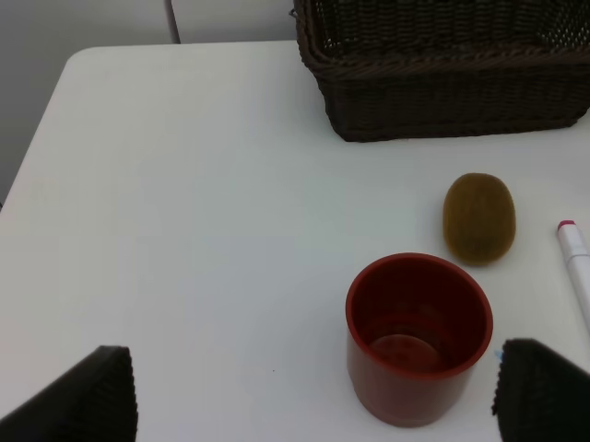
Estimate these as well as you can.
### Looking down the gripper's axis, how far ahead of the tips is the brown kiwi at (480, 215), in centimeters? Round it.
30 centimeters.

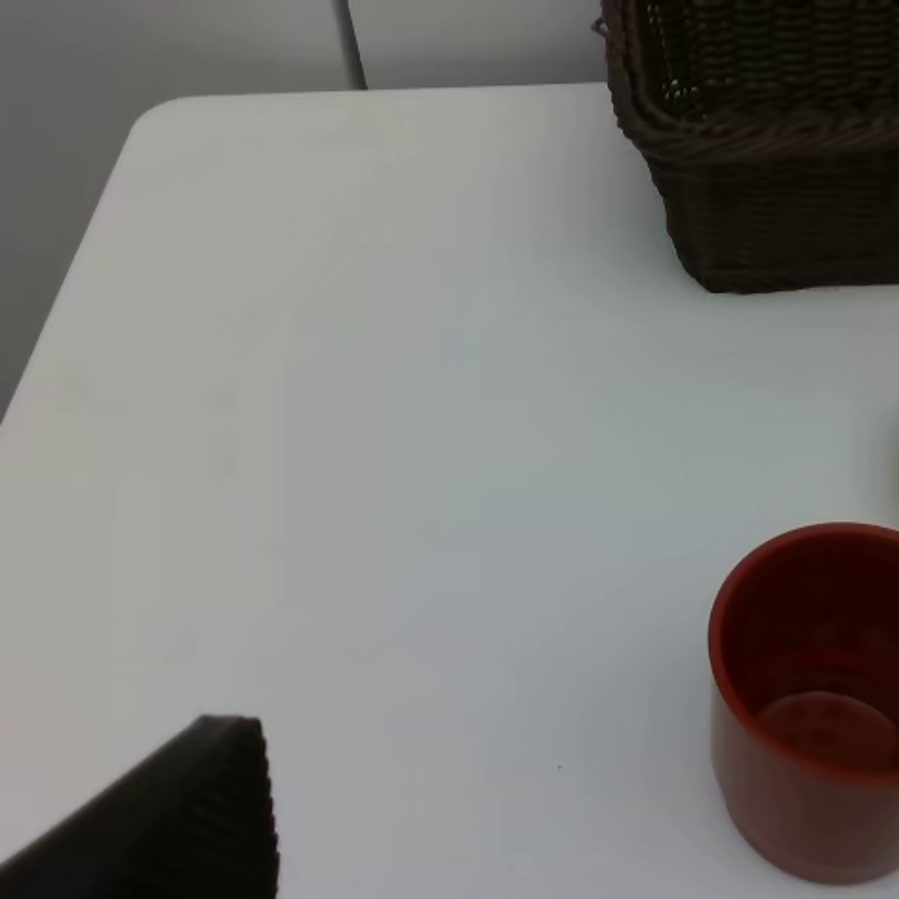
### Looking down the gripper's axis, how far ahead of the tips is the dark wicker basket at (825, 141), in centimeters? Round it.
36 centimeters.

